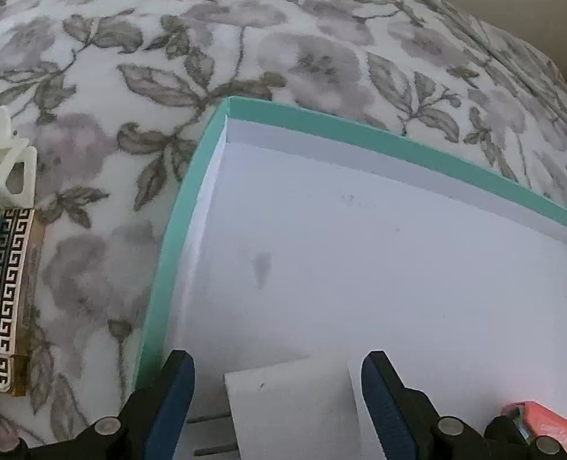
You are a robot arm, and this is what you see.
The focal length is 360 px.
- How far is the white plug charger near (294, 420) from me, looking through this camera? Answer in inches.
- 4.1 inches.
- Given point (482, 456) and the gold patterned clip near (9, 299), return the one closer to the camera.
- Point (482, 456).
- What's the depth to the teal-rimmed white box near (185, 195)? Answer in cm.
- 13.3 centimetres.
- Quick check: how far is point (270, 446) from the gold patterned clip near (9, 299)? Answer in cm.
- 11.6 centimetres.
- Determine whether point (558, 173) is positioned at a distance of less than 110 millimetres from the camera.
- No.
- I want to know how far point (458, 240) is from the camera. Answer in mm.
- 175 millimetres.
